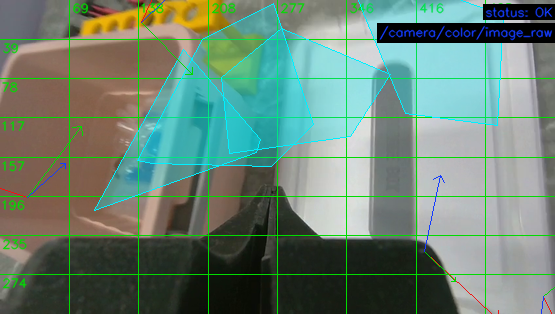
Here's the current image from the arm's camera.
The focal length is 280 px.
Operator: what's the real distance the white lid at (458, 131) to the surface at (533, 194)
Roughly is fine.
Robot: ~7 cm
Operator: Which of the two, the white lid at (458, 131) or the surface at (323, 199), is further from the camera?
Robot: the surface at (323, 199)
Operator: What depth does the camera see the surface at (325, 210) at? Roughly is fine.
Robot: ~28 cm
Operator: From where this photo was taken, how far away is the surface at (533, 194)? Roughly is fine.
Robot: ~21 cm
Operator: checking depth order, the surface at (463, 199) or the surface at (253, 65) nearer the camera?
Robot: the surface at (463, 199)
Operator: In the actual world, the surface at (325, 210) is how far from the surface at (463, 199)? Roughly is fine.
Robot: ~12 cm
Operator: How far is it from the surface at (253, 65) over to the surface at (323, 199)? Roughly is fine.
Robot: ~18 cm
